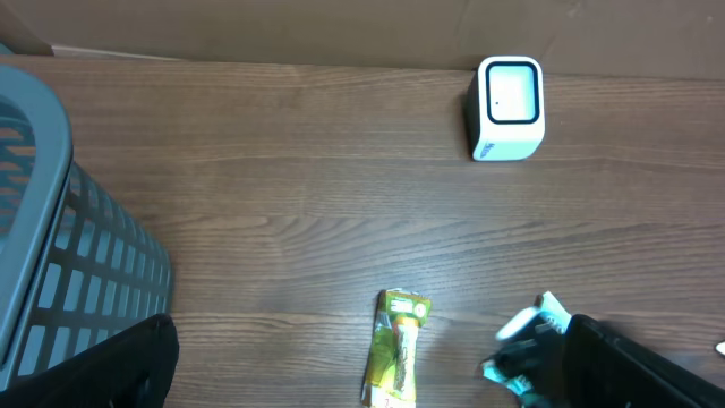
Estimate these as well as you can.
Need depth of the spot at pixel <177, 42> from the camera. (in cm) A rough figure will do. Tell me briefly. The spot at pixel <177, 42> lies at roughly 56 centimetres from the camera.
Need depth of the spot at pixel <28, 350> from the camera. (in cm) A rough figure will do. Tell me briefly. The spot at pixel <28, 350> lies at roughly 21 centimetres from the camera.
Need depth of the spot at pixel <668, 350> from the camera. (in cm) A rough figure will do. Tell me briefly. The spot at pixel <668, 350> lies at roughly 46 centimetres from the camera.
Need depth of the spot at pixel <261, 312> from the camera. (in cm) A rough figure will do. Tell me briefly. The spot at pixel <261, 312> lies at roughly 44 centimetres from the camera.
